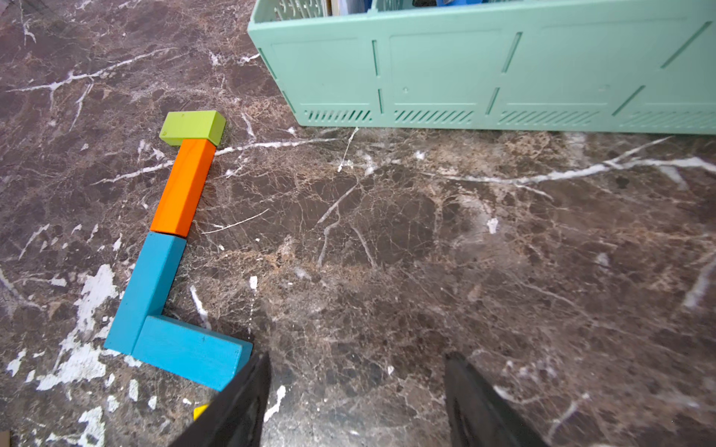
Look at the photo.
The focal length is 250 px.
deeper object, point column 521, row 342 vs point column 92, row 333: Point column 92, row 333.
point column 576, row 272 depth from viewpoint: 16.4 centimetres.
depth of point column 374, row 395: 16.5 centimetres.
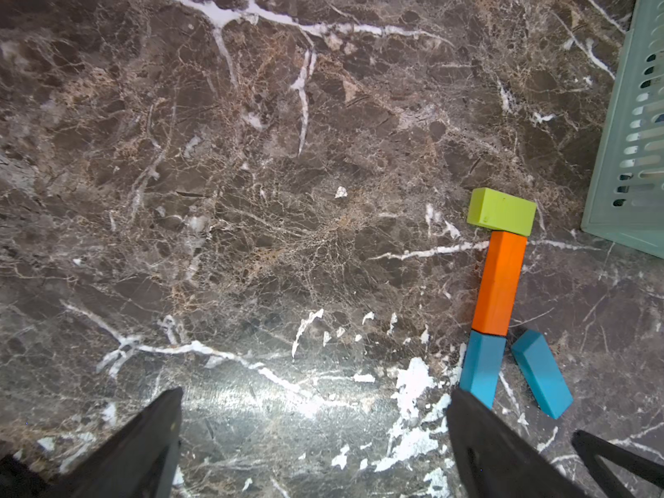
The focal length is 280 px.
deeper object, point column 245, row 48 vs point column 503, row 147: Point column 503, row 147.
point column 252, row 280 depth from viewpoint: 20.9 centimetres.
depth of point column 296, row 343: 22.5 centimetres.
